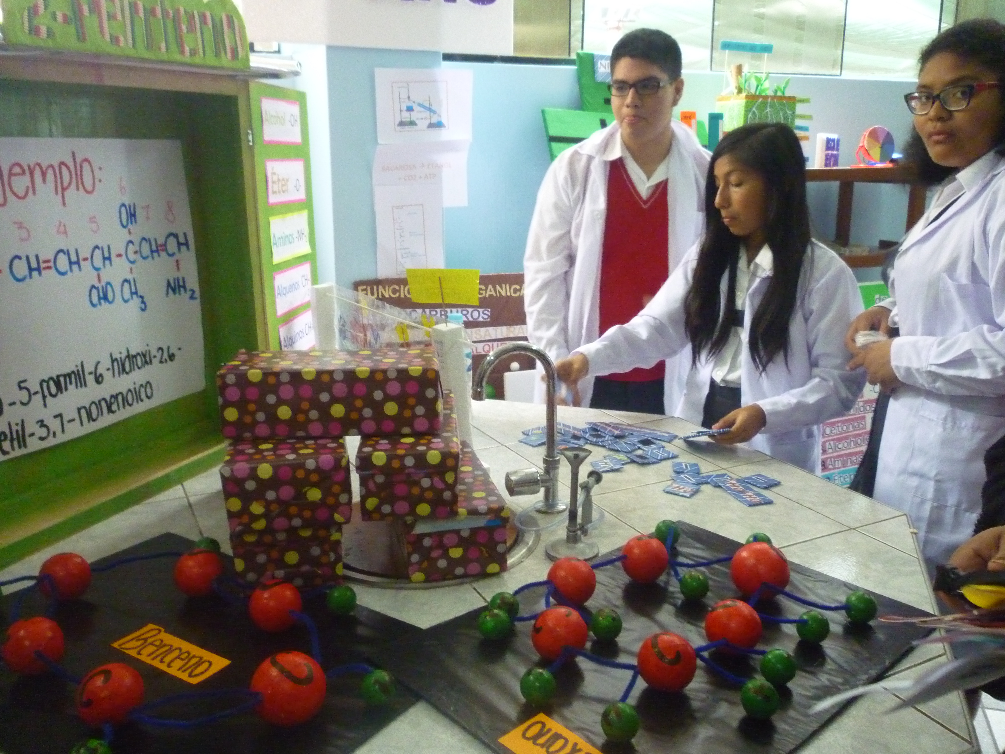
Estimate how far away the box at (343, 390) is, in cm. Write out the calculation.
Edges: (219, 398), (442, 387)
Real size ~ 32.2 cm
Size in pixels = sqrt((442 - 219)**2 + (398 - 387)**2) = 223 px
Focal length ~ 840 px
Depth = focal length * real size / size in pixels = 840 * 32.2 / 223 = 121.3 cm
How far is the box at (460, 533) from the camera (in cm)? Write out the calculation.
Edges: (462, 442), (462, 577)
Real size ~ 20.6 cm
Size in pixels = 577 - 442 = 135 px
Depth = focal length * real size / size in pixels = 840 * 20.6 / 135 = 128.2 cm
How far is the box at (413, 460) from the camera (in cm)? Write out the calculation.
Edges: (445, 392), (444, 517)
Real size ~ 18.5 cm
Size in pixels = sqrt((445 - 444)**2 + (517 - 392)**2) = 125 px
Depth = focal length * real size / size in pixels = 840 * 18.5 / 125 = 124.3 cm
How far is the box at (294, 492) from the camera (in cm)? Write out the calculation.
Edges: (221, 486), (351, 486)
Real size ~ 18.8 cm
Size in pixels = 351 - 221 = 130 px
Depth = focal length * real size / size in pixels = 840 * 18.8 / 130 = 121.5 cm
